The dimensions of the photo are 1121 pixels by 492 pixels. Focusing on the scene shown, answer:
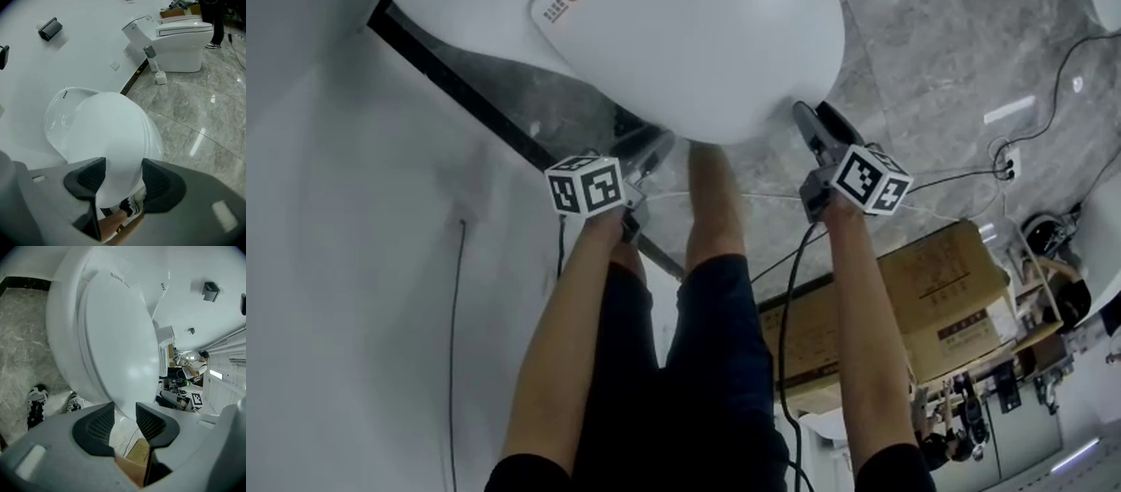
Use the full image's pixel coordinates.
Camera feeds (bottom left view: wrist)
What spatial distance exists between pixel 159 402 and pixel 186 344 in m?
3.212

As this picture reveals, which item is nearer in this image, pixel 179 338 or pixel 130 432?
pixel 130 432

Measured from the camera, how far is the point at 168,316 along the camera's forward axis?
77.9cm

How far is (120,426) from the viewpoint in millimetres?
759

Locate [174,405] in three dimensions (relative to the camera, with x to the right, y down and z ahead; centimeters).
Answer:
(18.5, 13.4, 21.3)

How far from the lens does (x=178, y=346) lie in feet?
8.128

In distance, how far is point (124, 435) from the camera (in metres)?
0.805

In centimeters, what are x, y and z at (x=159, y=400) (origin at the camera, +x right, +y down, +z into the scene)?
(14.9, 13.2, 26.6)

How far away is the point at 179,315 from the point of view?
70.9cm

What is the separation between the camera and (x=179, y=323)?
908mm

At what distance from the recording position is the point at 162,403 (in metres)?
0.252

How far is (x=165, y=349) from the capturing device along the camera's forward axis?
915 mm

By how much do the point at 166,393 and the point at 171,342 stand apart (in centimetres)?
116.0

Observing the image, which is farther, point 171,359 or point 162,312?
point 171,359

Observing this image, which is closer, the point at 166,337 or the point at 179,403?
the point at 179,403

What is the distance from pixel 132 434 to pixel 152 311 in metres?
1.527

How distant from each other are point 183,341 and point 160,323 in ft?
5.630
